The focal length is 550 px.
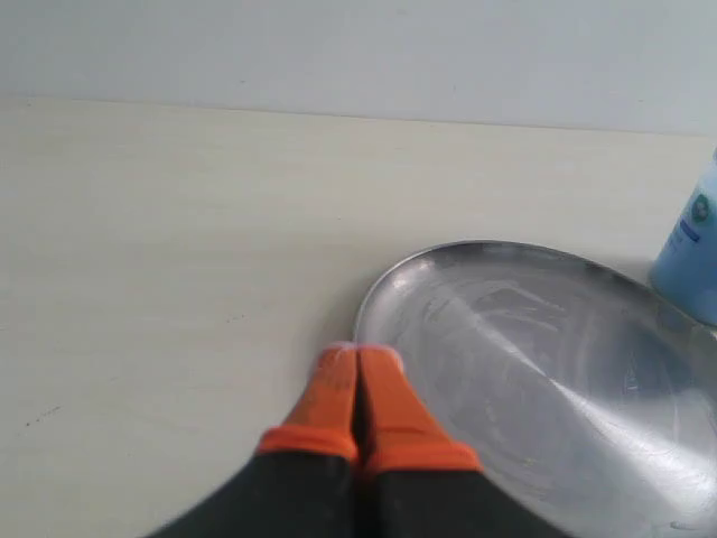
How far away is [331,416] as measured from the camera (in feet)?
0.285

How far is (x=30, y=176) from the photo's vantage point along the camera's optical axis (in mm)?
481

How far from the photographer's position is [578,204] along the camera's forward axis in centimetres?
54.8

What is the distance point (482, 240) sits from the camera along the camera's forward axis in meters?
0.449

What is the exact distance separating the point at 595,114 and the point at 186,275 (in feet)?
1.816

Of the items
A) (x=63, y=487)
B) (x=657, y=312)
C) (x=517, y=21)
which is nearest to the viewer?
(x=63, y=487)

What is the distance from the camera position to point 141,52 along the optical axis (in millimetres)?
593

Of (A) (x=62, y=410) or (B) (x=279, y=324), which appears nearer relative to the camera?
(A) (x=62, y=410)

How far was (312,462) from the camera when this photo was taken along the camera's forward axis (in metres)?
0.074

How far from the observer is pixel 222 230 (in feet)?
1.469

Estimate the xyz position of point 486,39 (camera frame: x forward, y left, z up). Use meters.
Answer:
(0.628, -0.147, 0.231)

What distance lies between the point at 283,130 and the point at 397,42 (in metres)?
0.160

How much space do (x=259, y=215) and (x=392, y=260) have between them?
12.2 cm

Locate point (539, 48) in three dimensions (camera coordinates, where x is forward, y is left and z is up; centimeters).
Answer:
(64.1, -21.1, 22.5)

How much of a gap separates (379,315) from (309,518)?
0.316 metres

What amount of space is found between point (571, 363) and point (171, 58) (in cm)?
49.9

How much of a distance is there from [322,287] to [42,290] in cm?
18.7

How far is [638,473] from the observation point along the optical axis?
303 millimetres

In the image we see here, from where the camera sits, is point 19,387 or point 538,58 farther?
point 538,58

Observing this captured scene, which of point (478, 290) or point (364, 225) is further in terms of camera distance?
point (364, 225)

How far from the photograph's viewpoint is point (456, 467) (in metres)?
0.075

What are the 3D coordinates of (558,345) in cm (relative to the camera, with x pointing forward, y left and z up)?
(37.8, -13.8, -6.9)

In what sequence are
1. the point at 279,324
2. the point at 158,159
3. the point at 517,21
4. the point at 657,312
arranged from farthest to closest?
1. the point at 517,21
2. the point at 158,159
3. the point at 657,312
4. the point at 279,324
